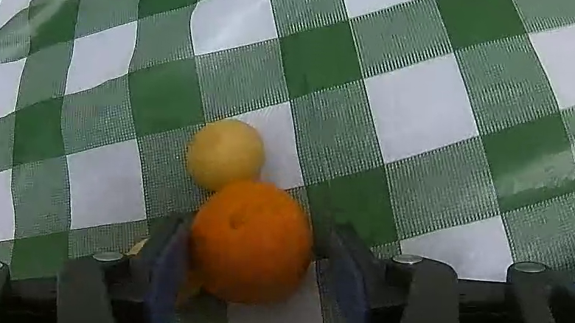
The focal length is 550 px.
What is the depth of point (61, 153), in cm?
21.8
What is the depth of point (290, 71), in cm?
20.3
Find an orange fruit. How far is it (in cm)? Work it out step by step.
Location: (249, 234)
Opposite edges: (251, 180), (251, 303)
Size in the image = 303 - 180 = 123 px
Physical size ~ 3.7 cm
Depth = focal length * physical size / size in the image = 550 * 3.7 / 123 = 16.5 cm
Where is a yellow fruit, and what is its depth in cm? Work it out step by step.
Location: (225, 150)
Opposite edges: (185, 166), (262, 141)
Size in the image = sqrt((262 - 185)**2 + (166 - 141)**2) = 81 px
Physical size ~ 2.7 cm
Depth = focal length * physical size / size in the image = 550 * 2.7 / 81 = 18.3 cm
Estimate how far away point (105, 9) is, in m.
0.248
